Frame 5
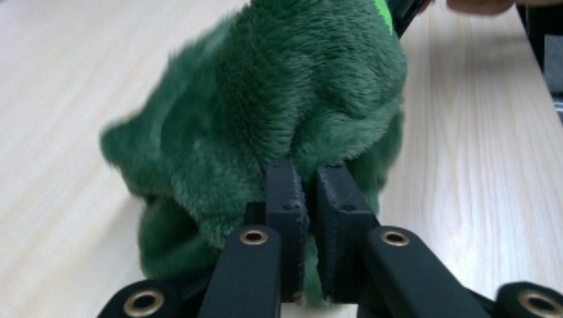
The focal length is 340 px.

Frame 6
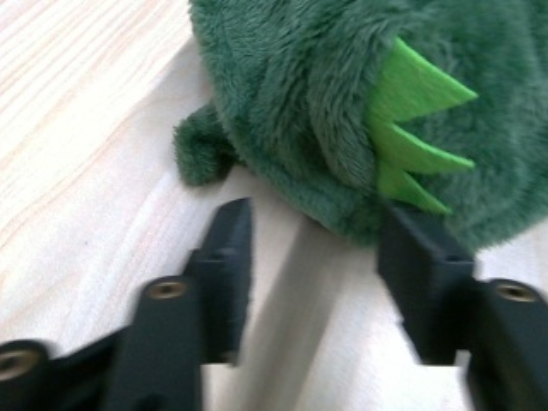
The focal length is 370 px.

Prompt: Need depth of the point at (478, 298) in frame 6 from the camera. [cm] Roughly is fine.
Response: 7 cm

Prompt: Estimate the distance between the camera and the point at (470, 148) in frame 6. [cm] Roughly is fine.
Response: 8 cm

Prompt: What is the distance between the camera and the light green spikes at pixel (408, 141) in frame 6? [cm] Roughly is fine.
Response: 8 cm

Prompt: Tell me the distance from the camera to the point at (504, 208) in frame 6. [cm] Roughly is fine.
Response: 9 cm

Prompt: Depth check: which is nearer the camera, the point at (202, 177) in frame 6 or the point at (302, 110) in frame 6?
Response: The point at (302, 110) in frame 6

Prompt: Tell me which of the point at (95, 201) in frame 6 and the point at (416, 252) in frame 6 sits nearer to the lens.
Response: The point at (416, 252) in frame 6

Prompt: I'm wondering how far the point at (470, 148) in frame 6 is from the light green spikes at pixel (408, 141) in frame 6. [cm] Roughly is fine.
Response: 2 cm

